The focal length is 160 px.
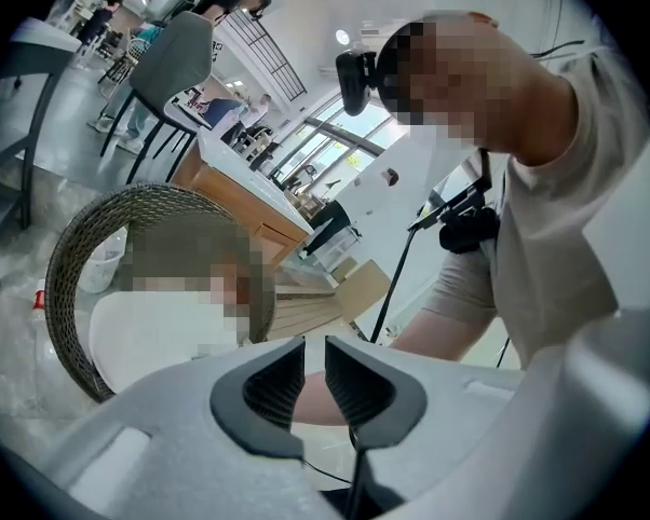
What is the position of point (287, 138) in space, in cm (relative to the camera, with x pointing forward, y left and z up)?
(486.4, 128.5, 429.6)

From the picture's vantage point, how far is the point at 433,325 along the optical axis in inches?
7.21

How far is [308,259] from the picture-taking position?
229.6 centimetres

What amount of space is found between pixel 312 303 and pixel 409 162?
3314 millimetres

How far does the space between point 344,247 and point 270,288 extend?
6.935 feet

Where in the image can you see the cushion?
(150, 334)

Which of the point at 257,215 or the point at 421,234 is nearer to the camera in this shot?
the point at 257,215

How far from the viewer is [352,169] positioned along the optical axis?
372.8cm

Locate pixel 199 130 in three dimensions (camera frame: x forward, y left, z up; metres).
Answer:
(0.449, 0.509, 0.534)

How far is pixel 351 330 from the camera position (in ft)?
8.23

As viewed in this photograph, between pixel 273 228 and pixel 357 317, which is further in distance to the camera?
pixel 357 317

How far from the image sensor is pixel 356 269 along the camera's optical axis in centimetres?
288.4

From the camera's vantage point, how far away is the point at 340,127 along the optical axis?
411.9cm

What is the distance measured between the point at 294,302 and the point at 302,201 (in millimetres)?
2068

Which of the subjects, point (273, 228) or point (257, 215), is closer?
point (257, 215)

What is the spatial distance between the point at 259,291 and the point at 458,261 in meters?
0.53

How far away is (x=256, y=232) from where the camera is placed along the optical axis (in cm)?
61.3

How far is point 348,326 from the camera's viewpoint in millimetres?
2538
